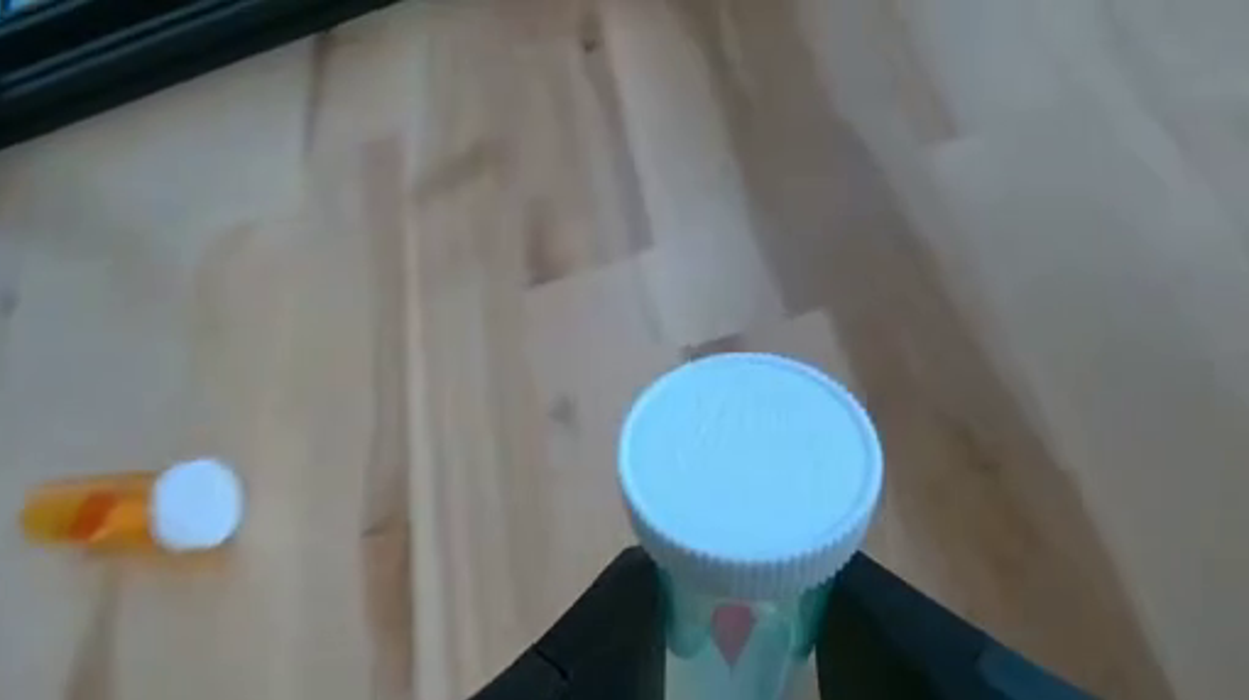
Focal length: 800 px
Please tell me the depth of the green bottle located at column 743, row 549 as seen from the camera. 7.4 centimetres.
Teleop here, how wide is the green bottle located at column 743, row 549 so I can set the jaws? 2.1 centimetres.
